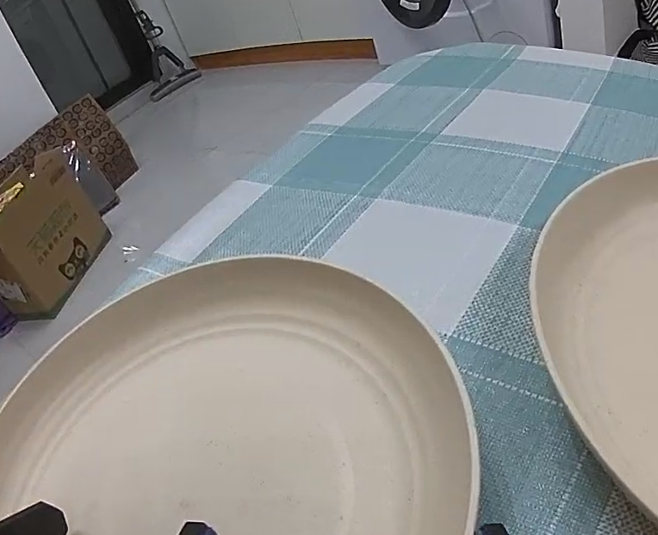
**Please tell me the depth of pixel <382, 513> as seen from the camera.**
0.137 m

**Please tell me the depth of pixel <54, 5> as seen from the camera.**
1.949 m

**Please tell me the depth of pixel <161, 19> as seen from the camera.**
2.322 m

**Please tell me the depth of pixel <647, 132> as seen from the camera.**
0.271 m

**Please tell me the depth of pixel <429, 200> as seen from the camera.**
0.259 m

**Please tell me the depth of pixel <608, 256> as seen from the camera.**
0.186 m

